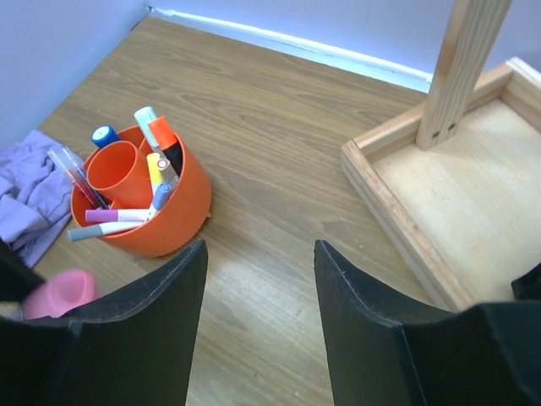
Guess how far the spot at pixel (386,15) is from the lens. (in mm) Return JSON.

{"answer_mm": 444}

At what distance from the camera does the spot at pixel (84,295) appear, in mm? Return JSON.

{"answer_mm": 244}

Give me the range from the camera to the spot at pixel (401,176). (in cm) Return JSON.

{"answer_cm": 40.1}

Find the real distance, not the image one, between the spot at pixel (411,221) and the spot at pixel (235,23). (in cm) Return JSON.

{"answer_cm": 50.3}

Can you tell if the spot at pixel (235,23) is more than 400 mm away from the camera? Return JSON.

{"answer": true}

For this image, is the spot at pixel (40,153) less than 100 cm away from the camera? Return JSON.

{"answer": true}

